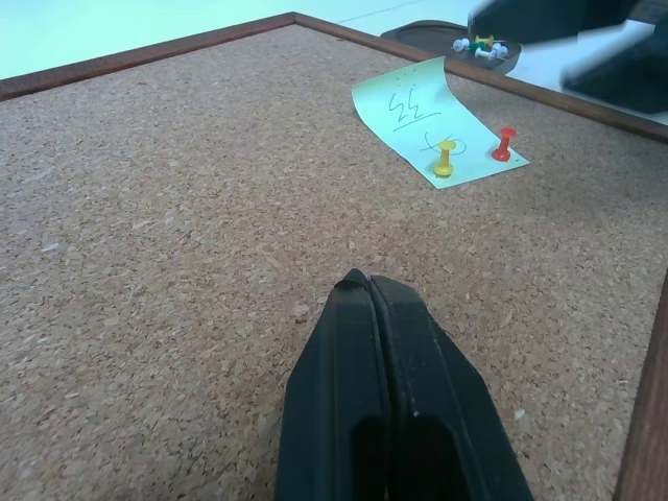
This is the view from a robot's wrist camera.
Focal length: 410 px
- distance between the green note at (432, 121) and the surface at (401, 292): 13 cm
- distance camera to the surface at (549, 462): 9 cm
- the green note at (432, 121) camera range: 20 cm
- d(the surface at (631, 385), the surface at (549, 462)): 3 cm
- the surface at (535, 399) camera range: 10 cm
- the surface at (272, 388) depth estimate: 10 cm
- Distance (the surface at (272, 388), the surface at (273, 88)): 17 cm
- camera-nearest of the surface at (631, 385) and the surface at (213, 209): The surface at (631, 385)
